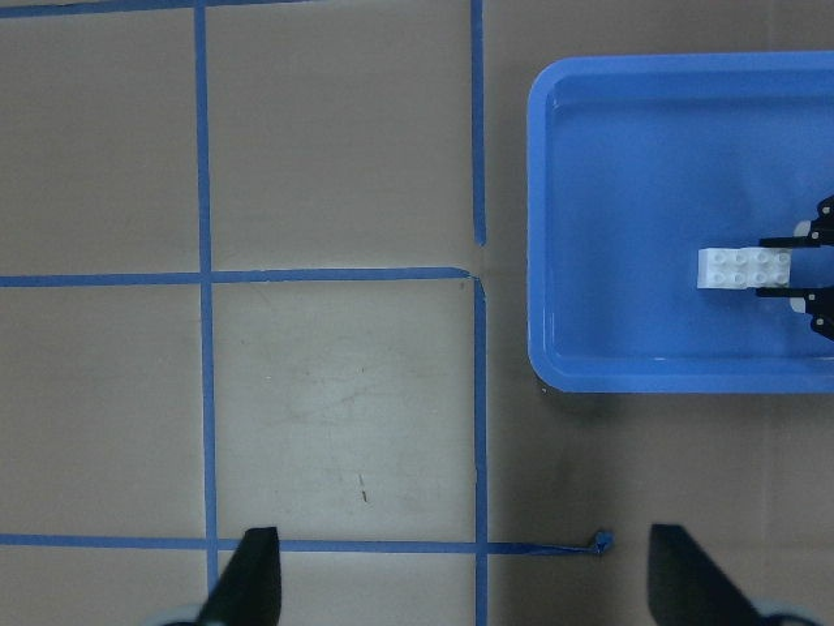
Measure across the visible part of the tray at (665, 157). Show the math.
Actual span ≈ 26.2 cm
Opposite edges: (680, 56), (680, 390)
Apparent span = 390 - 56 = 334 px
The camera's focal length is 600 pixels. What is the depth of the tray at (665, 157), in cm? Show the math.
Distance from the camera = focal length · actual span / apparent span = 600 · 26.2 / 334 = 47.1 cm
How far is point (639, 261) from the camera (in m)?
0.509
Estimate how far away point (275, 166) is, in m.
0.529
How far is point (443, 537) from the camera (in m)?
0.528
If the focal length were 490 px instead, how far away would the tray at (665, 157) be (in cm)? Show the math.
Distance from the camera = focal length · actual span / apparent span = 490 · 26.2 / 334 = 38.4 cm
